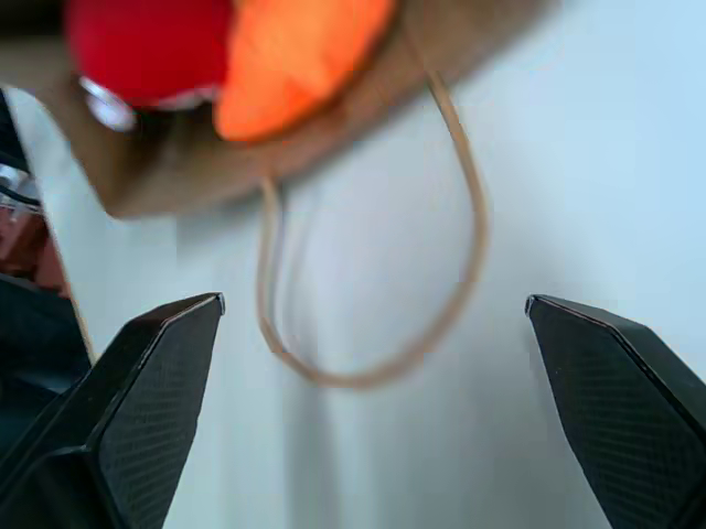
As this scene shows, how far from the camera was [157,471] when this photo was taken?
6.7cm

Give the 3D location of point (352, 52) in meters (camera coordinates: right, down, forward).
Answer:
(0.002, -0.074, 0.153)

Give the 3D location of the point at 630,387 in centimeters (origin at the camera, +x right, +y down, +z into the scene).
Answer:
(4.4, 1.9, 6.7)

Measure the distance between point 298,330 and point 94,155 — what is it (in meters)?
0.112

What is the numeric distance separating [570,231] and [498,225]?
0.020 metres

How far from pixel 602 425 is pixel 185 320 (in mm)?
76

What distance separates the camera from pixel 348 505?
13.1 cm

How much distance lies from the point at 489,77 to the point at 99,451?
0.468 ft

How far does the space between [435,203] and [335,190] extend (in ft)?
0.147

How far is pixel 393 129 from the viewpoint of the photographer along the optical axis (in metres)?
0.159

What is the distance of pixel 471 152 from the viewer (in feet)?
0.452

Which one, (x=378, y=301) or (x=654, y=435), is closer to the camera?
(x=654, y=435)

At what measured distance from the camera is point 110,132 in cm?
18.2

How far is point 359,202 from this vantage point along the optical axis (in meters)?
0.162

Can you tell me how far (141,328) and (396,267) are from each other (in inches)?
3.51

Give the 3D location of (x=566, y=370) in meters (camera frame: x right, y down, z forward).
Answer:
(0.043, 0.021, 0.085)

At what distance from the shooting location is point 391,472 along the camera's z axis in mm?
126

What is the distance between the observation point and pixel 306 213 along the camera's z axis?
0.177m

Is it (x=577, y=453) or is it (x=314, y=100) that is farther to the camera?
(x=314, y=100)

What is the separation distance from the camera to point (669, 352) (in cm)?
6.6

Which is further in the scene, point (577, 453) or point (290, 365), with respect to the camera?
point (290, 365)
